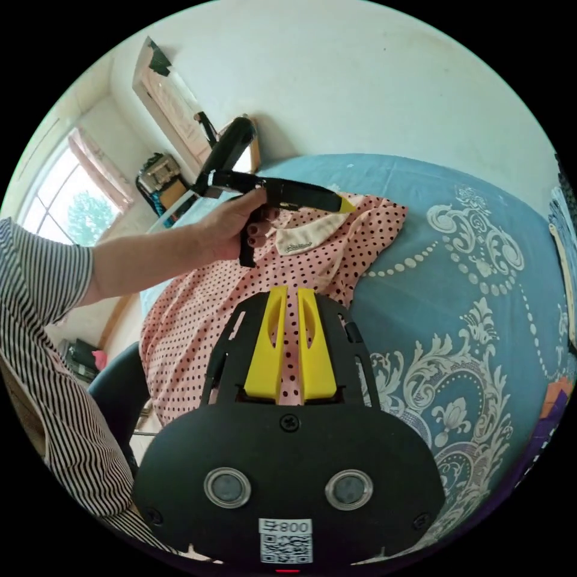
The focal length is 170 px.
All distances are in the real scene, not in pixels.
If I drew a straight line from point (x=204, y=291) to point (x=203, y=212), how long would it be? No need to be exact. around 58 cm
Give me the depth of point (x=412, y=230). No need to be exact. around 23 cm
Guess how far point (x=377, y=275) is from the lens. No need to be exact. around 22 cm
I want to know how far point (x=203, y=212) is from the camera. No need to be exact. around 71 cm
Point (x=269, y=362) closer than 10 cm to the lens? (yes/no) yes
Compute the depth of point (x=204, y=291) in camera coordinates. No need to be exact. around 35 cm
